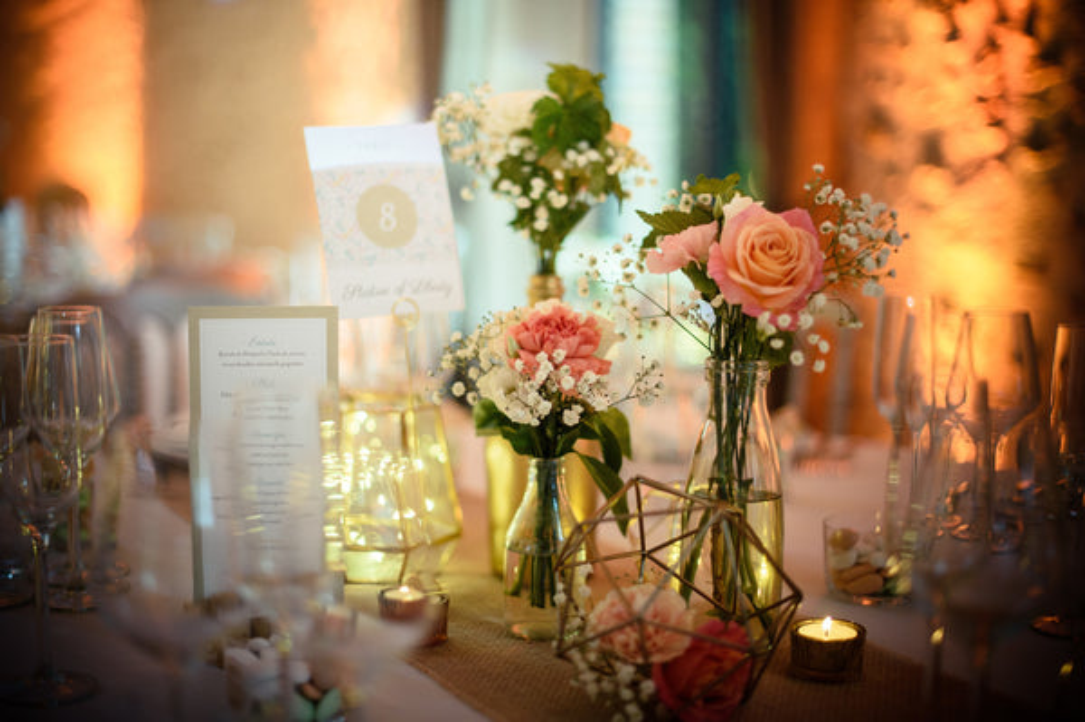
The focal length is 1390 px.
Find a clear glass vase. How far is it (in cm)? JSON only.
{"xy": [740, 487], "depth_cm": 92.4}
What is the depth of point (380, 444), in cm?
105.1
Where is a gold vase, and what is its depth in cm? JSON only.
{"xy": [518, 465], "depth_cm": 107.4}
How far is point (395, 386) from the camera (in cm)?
109.7
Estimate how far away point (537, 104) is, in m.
1.068
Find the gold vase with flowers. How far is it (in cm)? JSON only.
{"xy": [548, 205], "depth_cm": 108.5}
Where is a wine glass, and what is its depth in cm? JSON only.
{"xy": [89, 426], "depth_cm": 96.1}
